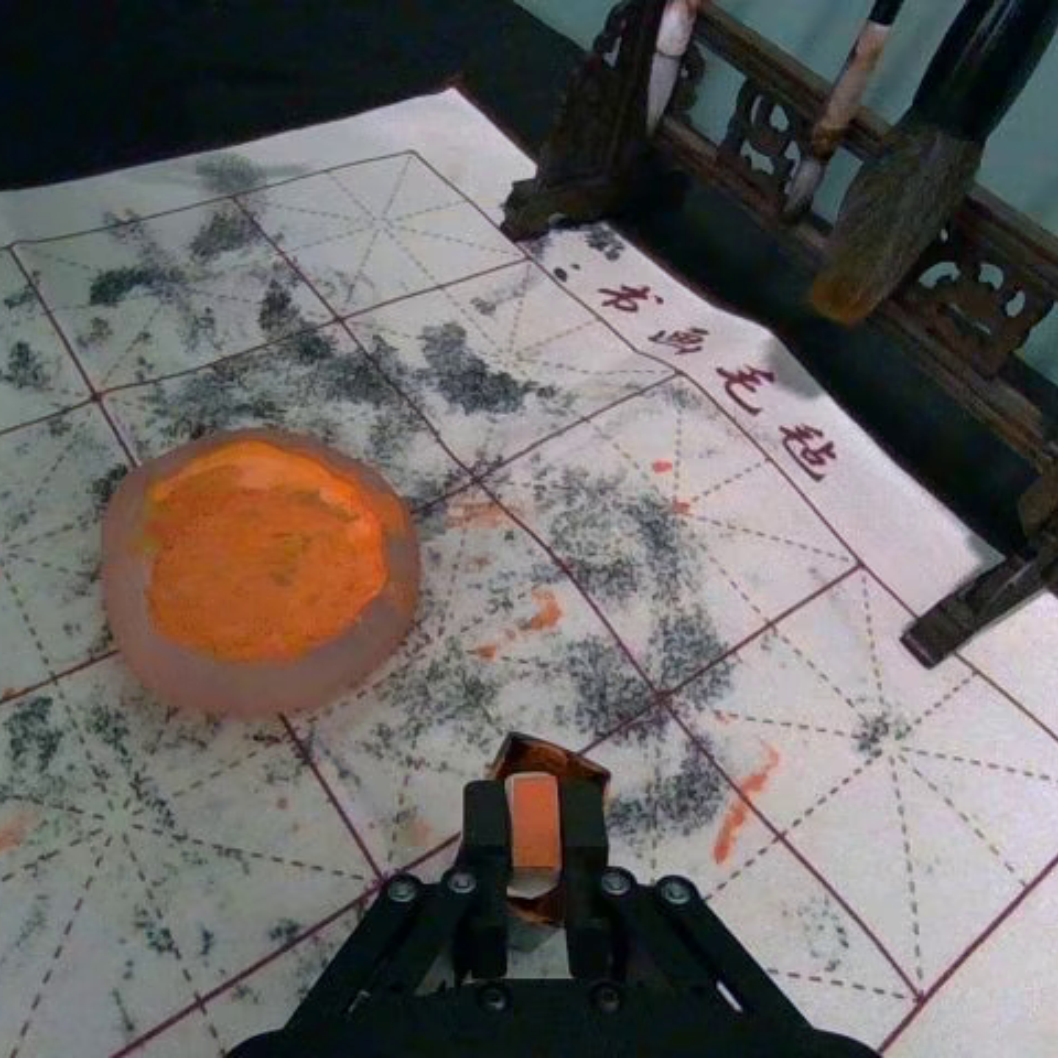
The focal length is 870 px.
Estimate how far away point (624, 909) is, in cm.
13.1
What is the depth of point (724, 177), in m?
0.345
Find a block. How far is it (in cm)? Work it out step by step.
Pixel: (538, 823)
Opposite edges: (532, 772), (535, 898)
Apparent span = sqrt((535 - 532)^2 + (898 - 772)^2) = 126 px
Actual span ≈ 2.2 cm
Distance from the camera = focal length * actual span / apparent span = 870 * 2.2 / 126 = 15.2 cm
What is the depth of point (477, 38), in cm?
52.1
